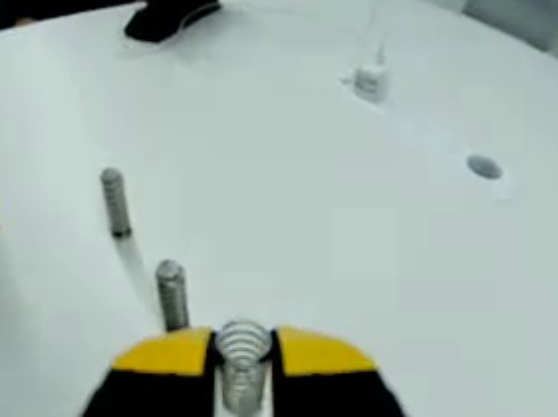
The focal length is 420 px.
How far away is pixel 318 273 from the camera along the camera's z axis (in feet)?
0.941

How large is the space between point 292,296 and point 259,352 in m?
0.150

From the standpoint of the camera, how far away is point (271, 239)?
30.7cm

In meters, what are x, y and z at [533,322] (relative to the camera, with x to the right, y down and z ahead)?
(0.186, 0.092, 0.259)

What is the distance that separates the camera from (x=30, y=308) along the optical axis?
0.763 feet

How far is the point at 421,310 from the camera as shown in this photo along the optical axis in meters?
0.268

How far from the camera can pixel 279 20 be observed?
68.8 cm

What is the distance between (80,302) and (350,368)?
21.1 centimetres

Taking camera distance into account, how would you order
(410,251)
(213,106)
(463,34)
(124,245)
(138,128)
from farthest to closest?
1. (463,34)
2. (213,106)
3. (138,128)
4. (410,251)
5. (124,245)

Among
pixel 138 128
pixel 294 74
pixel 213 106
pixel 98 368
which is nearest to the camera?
pixel 98 368

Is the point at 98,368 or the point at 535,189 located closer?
the point at 98,368

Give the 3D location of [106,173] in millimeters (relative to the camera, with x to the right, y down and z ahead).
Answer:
(-112, -20, 255)

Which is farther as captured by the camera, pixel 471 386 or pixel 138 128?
pixel 138 128

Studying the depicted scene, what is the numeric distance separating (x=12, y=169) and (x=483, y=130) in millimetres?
514

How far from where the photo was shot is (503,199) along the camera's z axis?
0.362m

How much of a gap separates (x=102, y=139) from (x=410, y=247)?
29.5 cm

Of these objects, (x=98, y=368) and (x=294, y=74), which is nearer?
(x=98, y=368)

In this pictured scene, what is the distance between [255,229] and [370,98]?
25.0 centimetres

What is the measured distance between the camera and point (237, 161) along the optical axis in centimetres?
37.2

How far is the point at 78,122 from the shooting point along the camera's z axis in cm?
39.3

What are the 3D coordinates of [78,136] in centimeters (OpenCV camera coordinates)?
(-19.9, -6.7, 37.5)

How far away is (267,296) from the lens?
0.268 metres

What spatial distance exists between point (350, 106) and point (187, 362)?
421 millimetres
